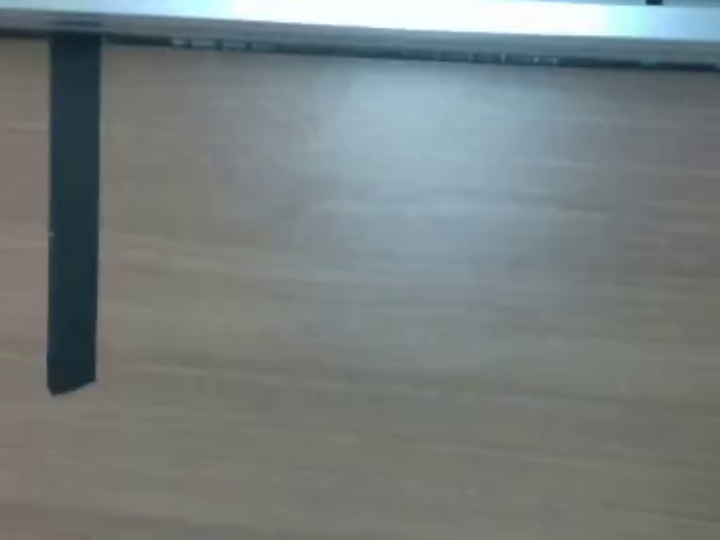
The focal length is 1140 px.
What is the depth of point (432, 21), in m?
0.412
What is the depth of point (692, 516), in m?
0.481
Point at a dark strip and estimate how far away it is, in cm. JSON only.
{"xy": [73, 245], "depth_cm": 51.6}
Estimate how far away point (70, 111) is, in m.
0.508
